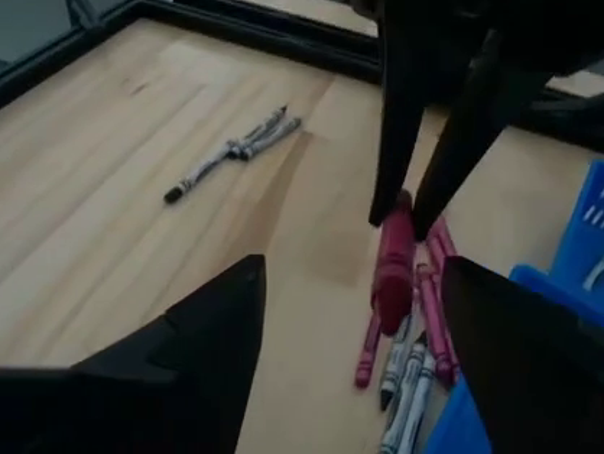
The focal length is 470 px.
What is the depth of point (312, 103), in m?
0.479
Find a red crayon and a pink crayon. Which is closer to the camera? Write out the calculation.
Red crayon: at (390, 295), depth ~ 10.2 cm
Pink crayon: at (435, 328), depth ~ 30.3 cm
Depths: 10.2 < 30.3
Closer to the camera: red crayon
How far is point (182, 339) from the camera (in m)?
0.065
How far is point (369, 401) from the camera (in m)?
0.270
